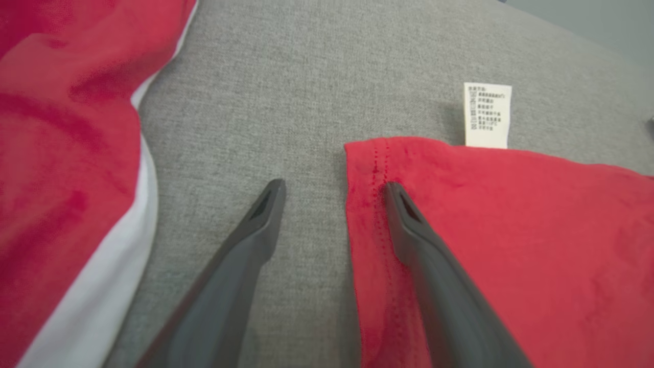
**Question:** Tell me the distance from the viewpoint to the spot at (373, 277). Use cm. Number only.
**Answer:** 9.4

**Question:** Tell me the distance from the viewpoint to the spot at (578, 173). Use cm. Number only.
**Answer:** 13.4

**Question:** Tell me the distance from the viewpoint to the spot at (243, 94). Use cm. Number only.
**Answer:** 11.0

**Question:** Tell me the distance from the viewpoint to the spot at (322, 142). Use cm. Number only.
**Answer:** 11.0

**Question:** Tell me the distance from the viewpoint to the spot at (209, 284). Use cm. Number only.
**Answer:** 6.2

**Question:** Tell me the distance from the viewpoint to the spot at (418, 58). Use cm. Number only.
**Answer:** 14.5

